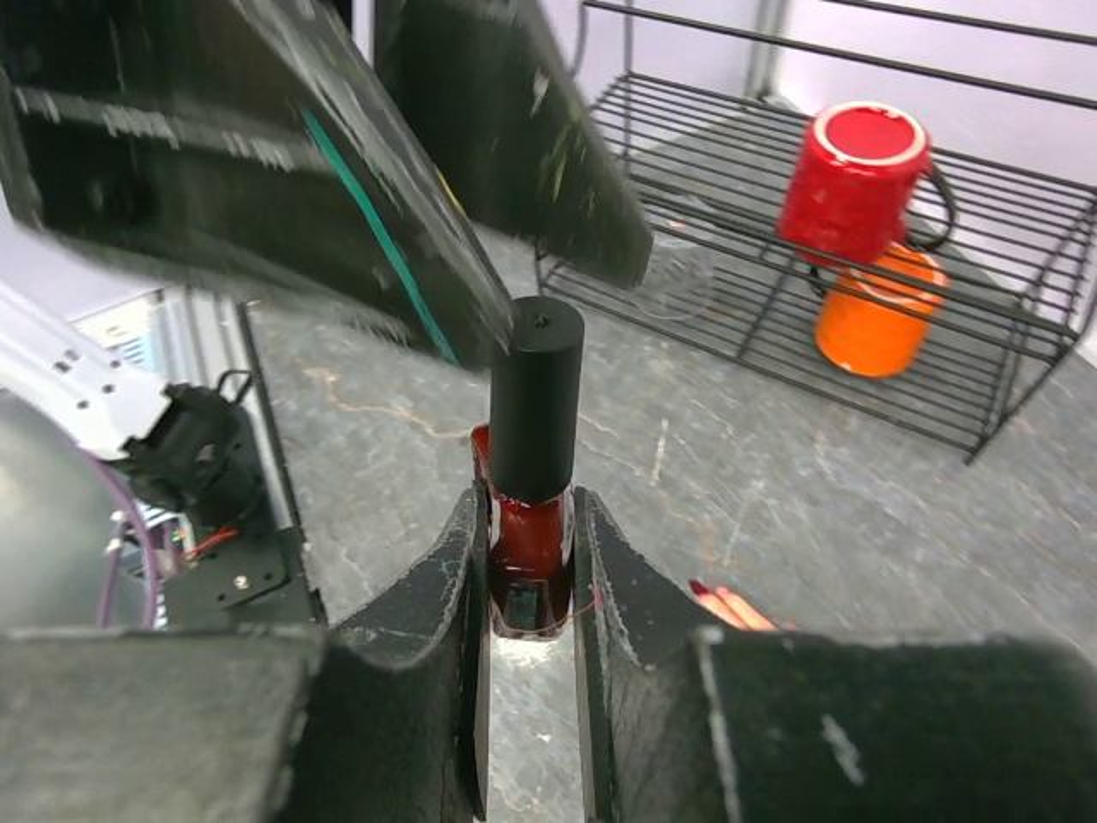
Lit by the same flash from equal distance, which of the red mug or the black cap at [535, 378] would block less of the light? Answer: The black cap.
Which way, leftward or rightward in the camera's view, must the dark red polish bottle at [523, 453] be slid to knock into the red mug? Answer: Rightward.
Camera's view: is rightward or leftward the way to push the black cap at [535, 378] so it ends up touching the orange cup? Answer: Rightward.
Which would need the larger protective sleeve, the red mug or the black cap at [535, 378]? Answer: The red mug.
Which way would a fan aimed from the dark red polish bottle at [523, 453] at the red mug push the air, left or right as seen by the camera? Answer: Right.
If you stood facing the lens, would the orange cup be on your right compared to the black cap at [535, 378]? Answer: No.
